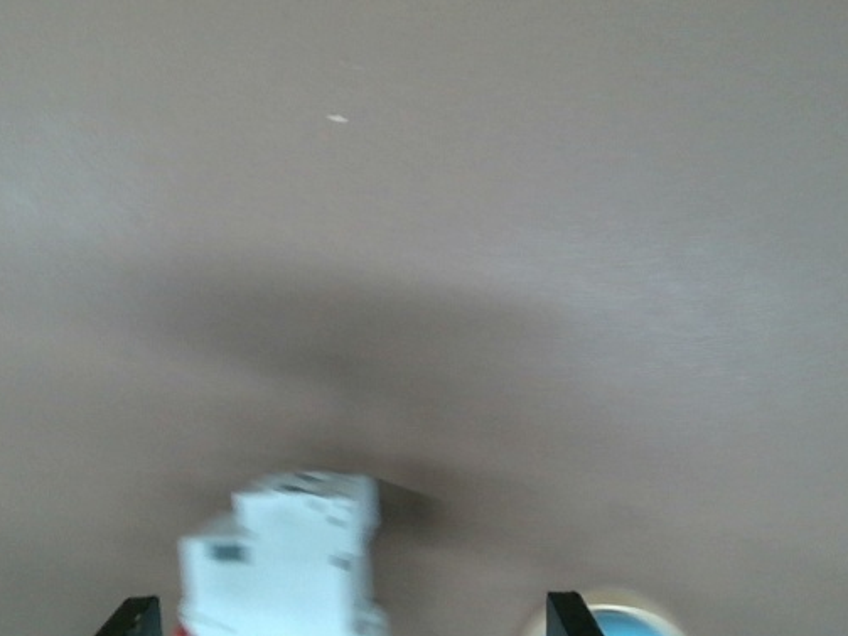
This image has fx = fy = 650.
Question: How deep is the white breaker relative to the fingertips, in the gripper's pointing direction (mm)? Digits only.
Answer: 72

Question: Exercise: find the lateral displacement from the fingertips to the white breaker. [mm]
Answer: 32 to the left

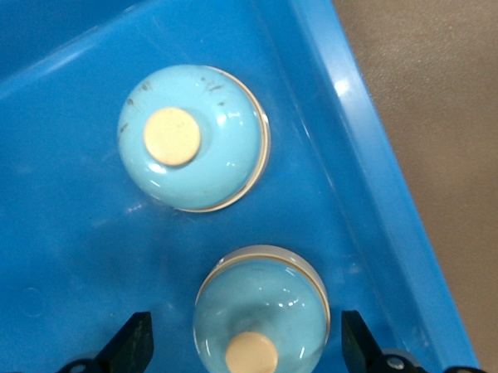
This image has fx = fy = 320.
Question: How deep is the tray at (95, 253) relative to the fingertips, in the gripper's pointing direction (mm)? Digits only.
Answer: 8

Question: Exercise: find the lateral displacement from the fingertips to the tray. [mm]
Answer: 80 to the left

